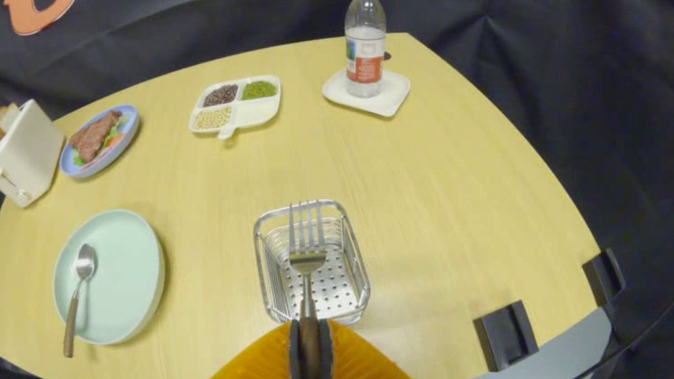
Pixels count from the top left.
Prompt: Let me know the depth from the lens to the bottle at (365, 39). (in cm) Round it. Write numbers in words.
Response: thirty-seven centimetres

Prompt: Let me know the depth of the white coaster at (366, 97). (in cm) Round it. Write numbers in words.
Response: forty-six centimetres

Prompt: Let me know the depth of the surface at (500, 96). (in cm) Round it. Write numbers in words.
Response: seventy-nine centimetres

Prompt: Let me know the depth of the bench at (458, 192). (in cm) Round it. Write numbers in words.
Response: thirty-five centimetres

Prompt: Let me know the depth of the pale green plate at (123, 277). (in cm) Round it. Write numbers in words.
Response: twenty-eight centimetres

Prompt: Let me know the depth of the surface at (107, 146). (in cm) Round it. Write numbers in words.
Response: forty-three centimetres

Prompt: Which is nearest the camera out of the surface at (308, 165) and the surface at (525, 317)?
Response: the surface at (525, 317)

